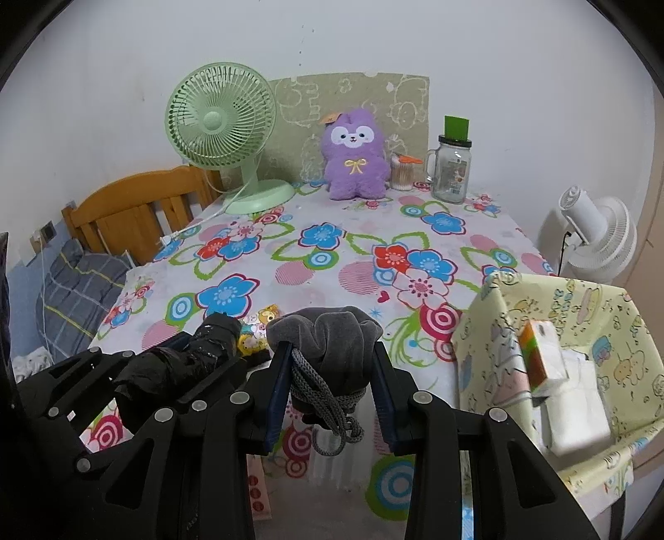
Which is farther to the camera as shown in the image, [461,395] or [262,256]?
[262,256]

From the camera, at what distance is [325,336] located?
0.110m

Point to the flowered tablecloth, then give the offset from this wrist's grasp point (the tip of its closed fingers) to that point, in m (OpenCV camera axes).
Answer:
[332,258], offset (0.002, -0.073, 0.227)

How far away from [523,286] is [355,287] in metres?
0.192

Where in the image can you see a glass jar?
[450, 175]

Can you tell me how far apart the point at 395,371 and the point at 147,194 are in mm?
882

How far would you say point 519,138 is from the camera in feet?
1.502

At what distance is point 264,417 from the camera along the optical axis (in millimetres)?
71

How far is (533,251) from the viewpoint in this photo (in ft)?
1.128

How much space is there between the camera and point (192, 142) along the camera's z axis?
369 mm

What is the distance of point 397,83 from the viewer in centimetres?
44.5

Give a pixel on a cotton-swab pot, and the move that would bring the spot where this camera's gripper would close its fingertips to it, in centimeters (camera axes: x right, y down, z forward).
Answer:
(401, 175), offset (15.9, -28.2, 39.2)

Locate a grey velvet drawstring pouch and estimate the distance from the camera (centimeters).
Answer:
(327,332), 11.1 centimeters

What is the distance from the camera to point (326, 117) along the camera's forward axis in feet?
1.646

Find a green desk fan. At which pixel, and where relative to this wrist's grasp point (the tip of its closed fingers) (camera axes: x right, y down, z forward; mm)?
(221, 124), offset (-186, -310, 217)

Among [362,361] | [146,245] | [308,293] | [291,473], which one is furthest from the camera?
[146,245]

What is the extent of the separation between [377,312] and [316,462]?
0.545ft

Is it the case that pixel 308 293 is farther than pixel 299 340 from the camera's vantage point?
Yes

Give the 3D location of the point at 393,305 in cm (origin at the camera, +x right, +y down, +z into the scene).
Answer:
(7.1, 2.3, 27.9)

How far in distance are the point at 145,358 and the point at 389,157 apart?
635 mm

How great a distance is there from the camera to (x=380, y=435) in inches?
6.81

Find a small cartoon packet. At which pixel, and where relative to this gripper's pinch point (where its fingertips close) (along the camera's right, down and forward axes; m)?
(257,324), offset (-0.071, 0.002, 0.111)

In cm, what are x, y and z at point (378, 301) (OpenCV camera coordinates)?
(5.5, 1.9, 28.5)
